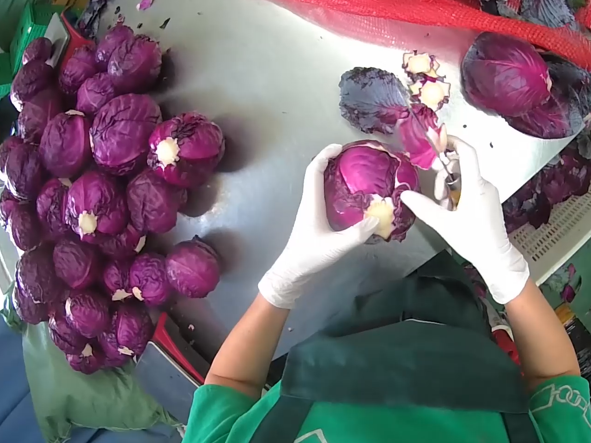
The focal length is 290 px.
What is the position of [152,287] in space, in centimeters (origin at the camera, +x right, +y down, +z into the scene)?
(-26.9, 11.8, 47.2)

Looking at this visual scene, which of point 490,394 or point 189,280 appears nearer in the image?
point 490,394

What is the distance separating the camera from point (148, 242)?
1.784ft

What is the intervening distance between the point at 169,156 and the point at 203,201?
14.7 cm

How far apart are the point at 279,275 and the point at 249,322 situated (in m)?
0.069

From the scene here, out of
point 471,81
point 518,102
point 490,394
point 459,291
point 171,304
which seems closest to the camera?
point 490,394

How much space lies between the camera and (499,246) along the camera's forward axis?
0.747 feet

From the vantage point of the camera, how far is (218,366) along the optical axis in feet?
1.016

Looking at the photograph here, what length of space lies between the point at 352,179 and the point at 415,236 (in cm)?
17.1

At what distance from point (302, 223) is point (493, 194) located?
0.204m

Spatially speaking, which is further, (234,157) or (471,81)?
(234,157)

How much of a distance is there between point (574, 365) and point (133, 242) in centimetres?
69.4

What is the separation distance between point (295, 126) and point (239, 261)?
0.255m

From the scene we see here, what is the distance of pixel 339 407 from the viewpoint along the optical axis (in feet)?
0.603

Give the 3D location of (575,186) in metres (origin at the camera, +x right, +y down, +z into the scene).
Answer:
(0.802, -0.114, 0.520)

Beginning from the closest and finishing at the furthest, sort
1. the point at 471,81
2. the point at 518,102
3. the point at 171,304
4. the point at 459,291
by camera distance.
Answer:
the point at 518,102, the point at 471,81, the point at 459,291, the point at 171,304

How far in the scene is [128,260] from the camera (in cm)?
49.6

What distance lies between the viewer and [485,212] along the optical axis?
22.6 centimetres

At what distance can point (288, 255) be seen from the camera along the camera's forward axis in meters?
0.310

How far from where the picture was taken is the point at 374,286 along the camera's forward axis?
1.399 ft

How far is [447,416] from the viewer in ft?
0.510

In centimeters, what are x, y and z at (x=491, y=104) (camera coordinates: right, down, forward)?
(25.0, -15.9, 28.5)

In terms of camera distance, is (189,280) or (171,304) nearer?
(189,280)
